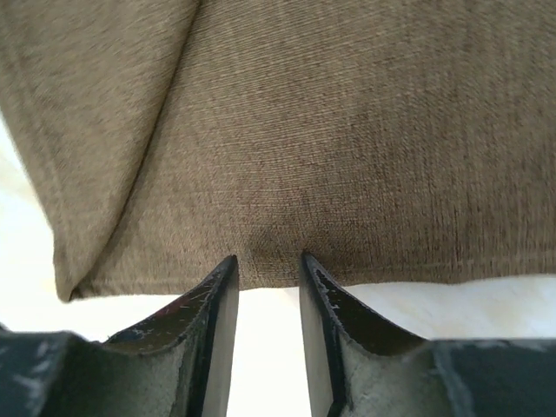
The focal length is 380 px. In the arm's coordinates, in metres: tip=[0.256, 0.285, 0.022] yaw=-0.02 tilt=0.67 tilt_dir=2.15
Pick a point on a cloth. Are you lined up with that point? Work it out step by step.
Cloth: pixel (405, 136)
Where the gripper would land if lowered straight down: (276, 256)
Error right in the picture ≈ 0.046 m
Error up in the picture ≈ 0.052 m
Picture right, in the arm's axes = (cos(yaw), sin(yaw)) = (cos(-0.02), sin(-0.02)) = (1.000, -0.020)
Picture up, in the arm's axes = (-sin(yaw), cos(yaw)) = (0.020, 1.000)
Move = error right × picture right + error up × picture up = 0.046 × (1.000, -0.020) + 0.052 × (0.020, 1.000) = (0.047, 0.051) m
New position = tip + move = (0.256, 0.285) + (0.047, 0.051) = (0.303, 0.336) m
Distance to move = √(0.047² + 0.051²) = 0.069 m
Lined up (within 0.02 m)? 0.069 ≥ 0.02, so no
